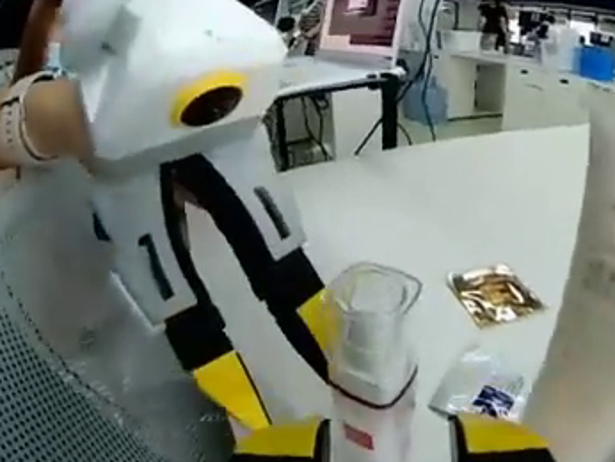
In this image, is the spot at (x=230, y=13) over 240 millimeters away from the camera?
nope
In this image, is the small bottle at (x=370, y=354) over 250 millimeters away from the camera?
nope
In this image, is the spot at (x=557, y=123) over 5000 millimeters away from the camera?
nope
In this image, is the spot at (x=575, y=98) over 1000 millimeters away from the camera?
yep
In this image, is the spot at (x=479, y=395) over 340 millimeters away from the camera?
nope
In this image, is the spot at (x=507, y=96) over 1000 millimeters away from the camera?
yep
